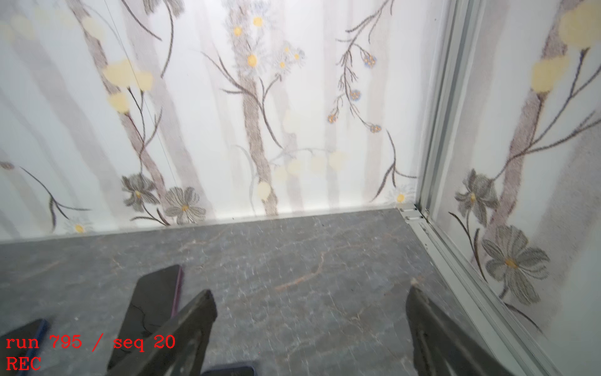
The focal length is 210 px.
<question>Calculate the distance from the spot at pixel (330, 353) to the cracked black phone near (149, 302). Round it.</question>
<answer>11in</answer>
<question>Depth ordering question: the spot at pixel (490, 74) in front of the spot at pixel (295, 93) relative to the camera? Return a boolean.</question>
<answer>true</answer>
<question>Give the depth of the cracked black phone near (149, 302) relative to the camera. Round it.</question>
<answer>13in</answer>
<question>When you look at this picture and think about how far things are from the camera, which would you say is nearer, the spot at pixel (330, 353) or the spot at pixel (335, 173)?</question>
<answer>the spot at pixel (330, 353)</answer>
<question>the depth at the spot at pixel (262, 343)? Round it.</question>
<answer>11in</answer>
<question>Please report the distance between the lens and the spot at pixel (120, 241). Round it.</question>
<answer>19in</answer>
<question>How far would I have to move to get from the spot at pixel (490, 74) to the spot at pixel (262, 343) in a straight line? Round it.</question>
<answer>20in</answer>
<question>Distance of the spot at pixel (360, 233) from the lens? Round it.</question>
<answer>17in</answer>
